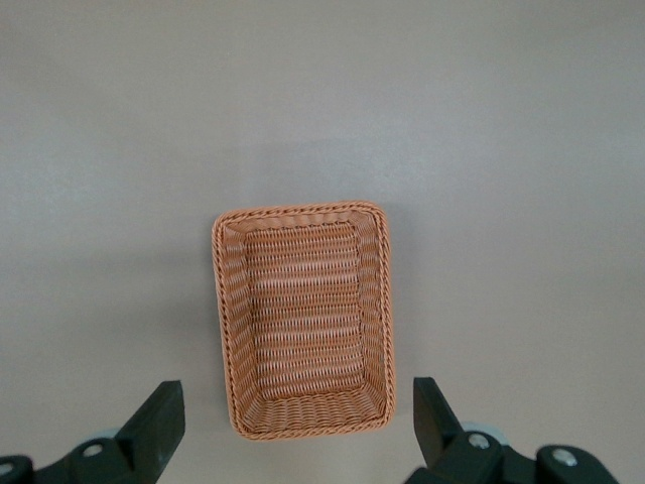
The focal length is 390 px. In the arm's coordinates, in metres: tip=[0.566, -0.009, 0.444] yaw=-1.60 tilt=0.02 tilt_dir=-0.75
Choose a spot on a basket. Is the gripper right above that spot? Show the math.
Basket: at (303, 269)
Spot straight below the gripper: (310, 254)
Offset right in the picture ≈ -0.010 m
Offset up in the picture ≈ -0.023 m
Picture right, in the arm's axes = (cos(yaw), sin(yaw)) = (cos(-1.60), sin(-1.60)) = (-0.029, -1.000)
Picture up, in the arm's axes = (-sin(yaw), cos(yaw)) = (1.000, -0.029)
Move = offset right × picture right + offset up × picture up = -0.010 × (-0.029, -1.000) + (-0.023) × (1.000, -0.029) = (-0.023, 0.011) m
New position = tip + move = (0.566, -0.009) + (-0.023, 0.011) = (0.543, 0.002) m
Distance to move = √((-0.023)² + 0.011²) = 0.025 m
Lined up (within 0.02 m)? 0.025 ≥ 0.02, so no
